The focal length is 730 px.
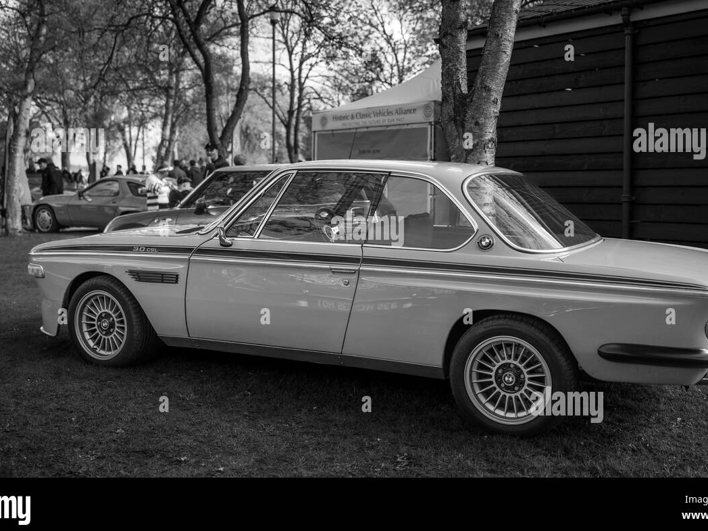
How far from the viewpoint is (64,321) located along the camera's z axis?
5.73 meters

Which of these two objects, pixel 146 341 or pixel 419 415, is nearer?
pixel 419 415

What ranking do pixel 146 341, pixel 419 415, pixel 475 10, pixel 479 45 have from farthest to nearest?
pixel 475 10
pixel 479 45
pixel 146 341
pixel 419 415

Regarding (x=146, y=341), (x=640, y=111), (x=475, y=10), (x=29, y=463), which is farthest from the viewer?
(x=475, y=10)

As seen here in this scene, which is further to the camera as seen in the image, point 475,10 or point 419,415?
point 475,10

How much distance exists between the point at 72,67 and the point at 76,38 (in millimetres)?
9151

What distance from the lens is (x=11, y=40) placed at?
2208 cm

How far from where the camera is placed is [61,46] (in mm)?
17069

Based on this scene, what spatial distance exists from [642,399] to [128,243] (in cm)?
385

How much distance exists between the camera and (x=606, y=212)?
9738 mm

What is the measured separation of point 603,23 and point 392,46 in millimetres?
25317

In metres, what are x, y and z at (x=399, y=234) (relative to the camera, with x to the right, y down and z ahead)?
(0.29, -0.20, 4.54)

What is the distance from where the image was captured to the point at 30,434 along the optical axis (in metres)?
4.25

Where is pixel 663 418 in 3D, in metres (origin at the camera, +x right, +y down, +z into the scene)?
(1.94, 0.96, 4.51)

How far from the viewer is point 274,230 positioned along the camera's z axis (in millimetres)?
4943

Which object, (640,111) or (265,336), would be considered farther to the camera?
(640,111)

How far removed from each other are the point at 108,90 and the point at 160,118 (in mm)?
16833

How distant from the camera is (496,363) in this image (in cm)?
417

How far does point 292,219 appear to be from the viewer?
4.92 metres

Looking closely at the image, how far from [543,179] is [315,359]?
666 cm

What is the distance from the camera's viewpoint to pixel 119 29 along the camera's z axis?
17276 mm

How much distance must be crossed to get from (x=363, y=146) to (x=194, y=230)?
771 centimetres

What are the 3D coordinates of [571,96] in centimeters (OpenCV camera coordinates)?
(302, -234, 999)
